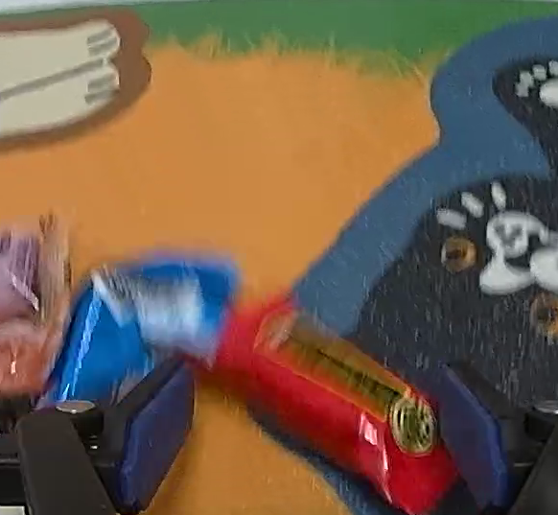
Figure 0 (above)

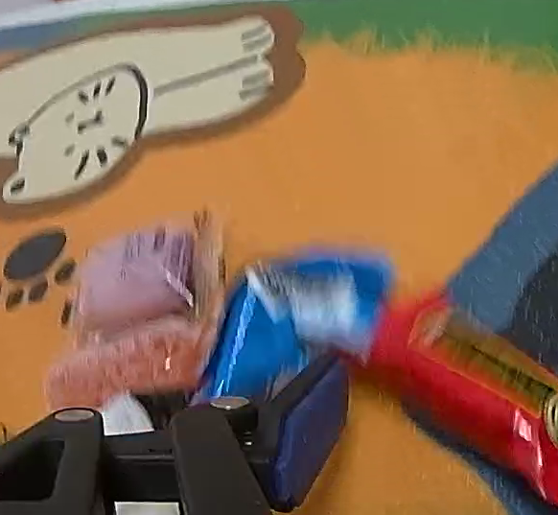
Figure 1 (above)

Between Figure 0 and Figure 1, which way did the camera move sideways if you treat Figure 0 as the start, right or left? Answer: Left
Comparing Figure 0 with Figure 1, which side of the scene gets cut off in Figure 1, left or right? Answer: Right
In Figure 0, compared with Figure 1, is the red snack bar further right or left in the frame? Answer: Left
